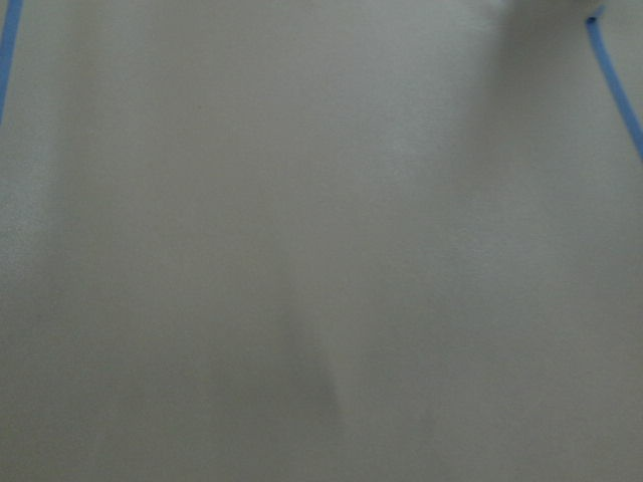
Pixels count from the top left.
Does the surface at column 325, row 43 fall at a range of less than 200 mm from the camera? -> No
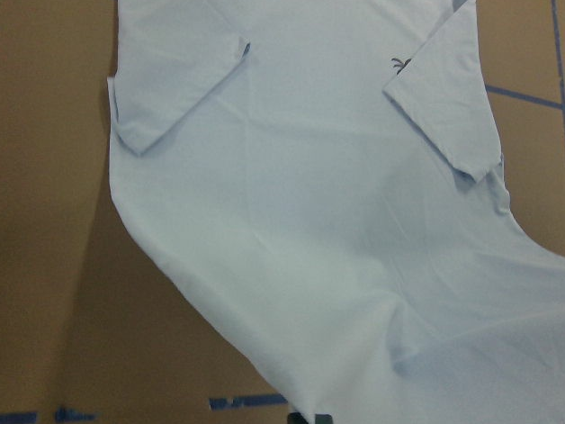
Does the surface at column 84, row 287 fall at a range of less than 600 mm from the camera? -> Yes
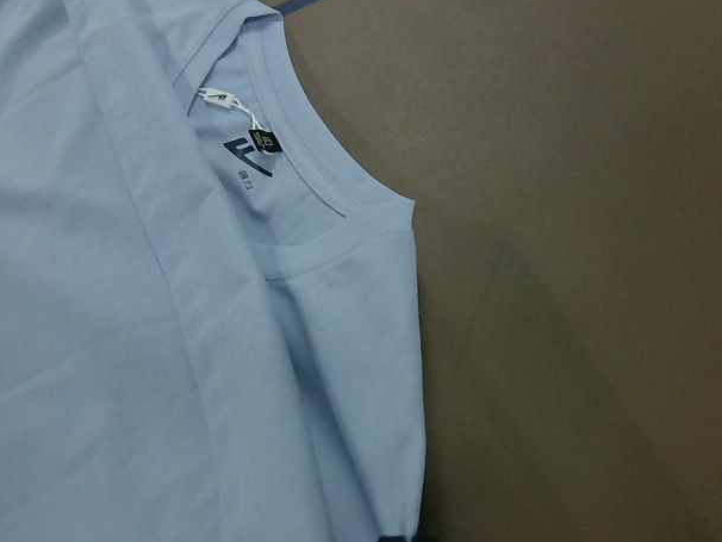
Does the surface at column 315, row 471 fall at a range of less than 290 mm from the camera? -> Yes
